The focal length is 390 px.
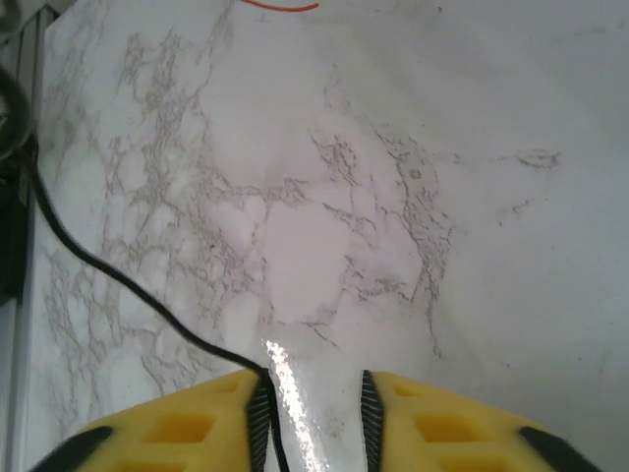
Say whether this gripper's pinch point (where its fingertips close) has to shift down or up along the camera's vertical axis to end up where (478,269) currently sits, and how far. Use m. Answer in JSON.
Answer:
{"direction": "up", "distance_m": 0.025}

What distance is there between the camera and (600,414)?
10.5 centimetres

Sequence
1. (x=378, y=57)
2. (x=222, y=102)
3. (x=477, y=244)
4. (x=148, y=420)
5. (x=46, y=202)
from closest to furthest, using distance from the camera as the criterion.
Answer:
(x=148, y=420)
(x=477, y=244)
(x=378, y=57)
(x=222, y=102)
(x=46, y=202)

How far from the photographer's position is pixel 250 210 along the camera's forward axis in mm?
191

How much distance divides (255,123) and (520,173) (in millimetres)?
137

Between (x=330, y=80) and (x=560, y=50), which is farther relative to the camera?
(x=330, y=80)

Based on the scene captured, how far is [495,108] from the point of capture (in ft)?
0.503

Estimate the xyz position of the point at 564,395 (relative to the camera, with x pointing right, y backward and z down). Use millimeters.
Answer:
(71, -110, 45)

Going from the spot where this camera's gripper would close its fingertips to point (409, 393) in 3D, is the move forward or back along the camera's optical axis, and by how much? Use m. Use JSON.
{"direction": "back", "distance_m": 0.017}

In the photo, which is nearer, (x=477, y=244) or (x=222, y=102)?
(x=477, y=244)

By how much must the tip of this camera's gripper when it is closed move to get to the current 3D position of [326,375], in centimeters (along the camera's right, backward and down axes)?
(0.4, -4.9, 1.5)

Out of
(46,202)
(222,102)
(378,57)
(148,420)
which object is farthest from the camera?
(46,202)

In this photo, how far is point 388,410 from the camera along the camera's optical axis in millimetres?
69

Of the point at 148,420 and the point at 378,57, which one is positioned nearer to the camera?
the point at 148,420

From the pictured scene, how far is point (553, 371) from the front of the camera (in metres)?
0.113

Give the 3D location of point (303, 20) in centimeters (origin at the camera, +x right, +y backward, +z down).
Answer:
(-0.7, -23.2, -13.2)

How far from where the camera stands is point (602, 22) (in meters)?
0.147

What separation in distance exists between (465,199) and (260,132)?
116 mm

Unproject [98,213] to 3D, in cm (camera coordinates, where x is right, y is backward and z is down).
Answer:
(-14.0, -24.9, -1.6)

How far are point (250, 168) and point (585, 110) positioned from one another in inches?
5.75

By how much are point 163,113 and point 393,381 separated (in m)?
0.243

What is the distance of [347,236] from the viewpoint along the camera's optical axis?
16.1cm

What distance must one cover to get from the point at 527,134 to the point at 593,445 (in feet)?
0.338

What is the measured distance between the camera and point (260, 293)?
0.169m

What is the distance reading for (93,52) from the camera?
1.165 feet

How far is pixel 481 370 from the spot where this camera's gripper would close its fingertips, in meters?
0.059

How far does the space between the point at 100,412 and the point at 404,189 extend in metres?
0.175
